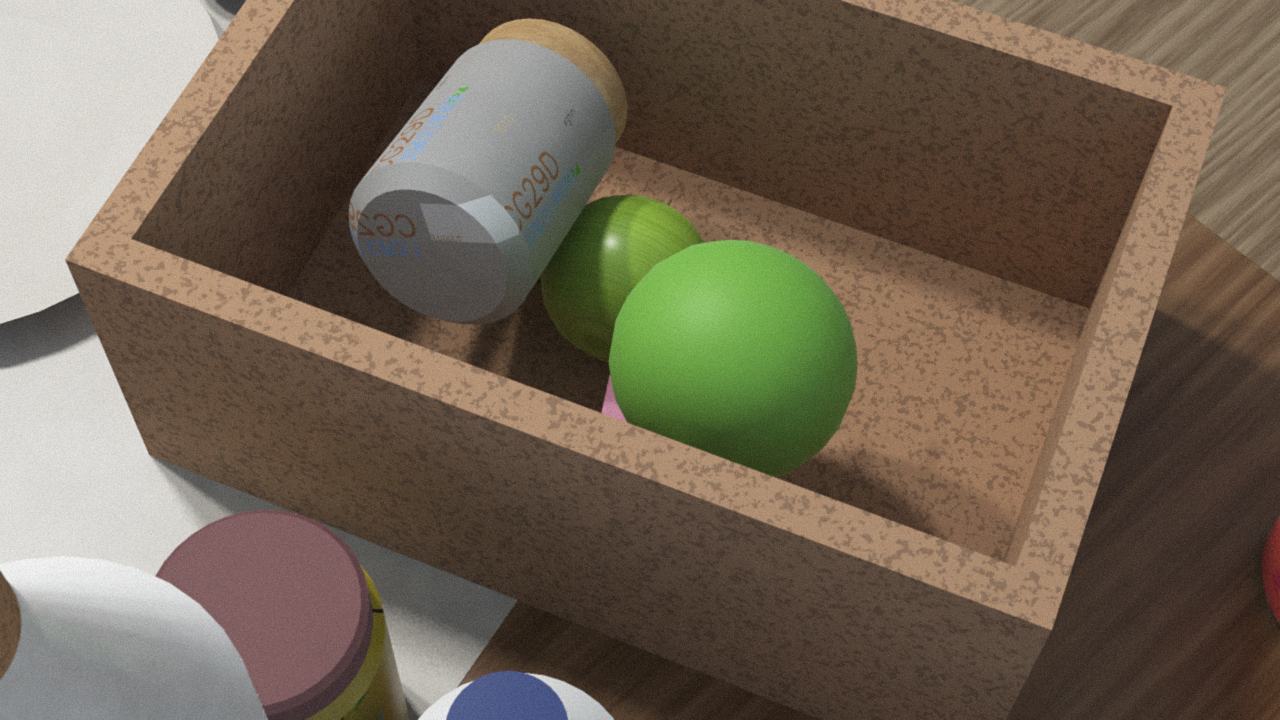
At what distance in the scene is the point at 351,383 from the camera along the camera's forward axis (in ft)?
1.779

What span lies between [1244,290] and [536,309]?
263 millimetres

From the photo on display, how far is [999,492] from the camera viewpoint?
0.648 m

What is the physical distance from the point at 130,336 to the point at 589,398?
0.542 ft

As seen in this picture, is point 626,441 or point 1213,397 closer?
point 626,441

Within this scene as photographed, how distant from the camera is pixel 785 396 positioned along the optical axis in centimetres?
54.9

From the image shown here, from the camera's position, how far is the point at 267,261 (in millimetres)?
657

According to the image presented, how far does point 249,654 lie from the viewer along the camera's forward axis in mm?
505

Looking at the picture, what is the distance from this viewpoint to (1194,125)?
58.4 cm

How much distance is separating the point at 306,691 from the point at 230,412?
126 millimetres

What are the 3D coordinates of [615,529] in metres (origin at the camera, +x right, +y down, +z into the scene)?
(-0.007, 0.050, 0.552)

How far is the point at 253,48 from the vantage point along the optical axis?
1.948ft

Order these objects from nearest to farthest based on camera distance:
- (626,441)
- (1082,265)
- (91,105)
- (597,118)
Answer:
(626,441), (597,118), (1082,265), (91,105)

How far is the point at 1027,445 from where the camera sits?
2.159 feet

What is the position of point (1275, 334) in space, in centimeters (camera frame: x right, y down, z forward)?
(23.3, -0.9, 68.8)

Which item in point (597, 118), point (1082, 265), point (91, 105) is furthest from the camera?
point (91, 105)

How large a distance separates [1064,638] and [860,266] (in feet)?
0.518

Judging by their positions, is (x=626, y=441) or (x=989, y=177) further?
(x=989, y=177)

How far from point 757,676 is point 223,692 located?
0.274 m

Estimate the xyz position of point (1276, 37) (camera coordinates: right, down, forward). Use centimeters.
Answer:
(61.3, -31.1, 181.1)

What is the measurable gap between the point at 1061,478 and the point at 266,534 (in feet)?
0.725

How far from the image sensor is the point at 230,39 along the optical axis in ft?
1.954
